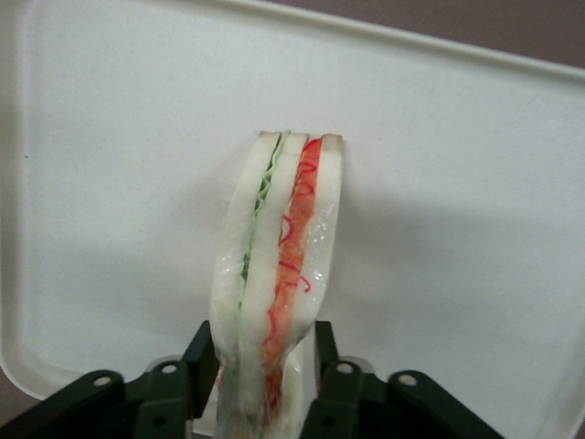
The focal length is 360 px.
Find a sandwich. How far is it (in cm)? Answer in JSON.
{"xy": [274, 283], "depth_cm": 13.8}
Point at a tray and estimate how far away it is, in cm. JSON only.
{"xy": [475, 183], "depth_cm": 20.1}
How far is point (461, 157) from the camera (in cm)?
19.8
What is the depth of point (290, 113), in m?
0.197
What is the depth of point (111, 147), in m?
0.208
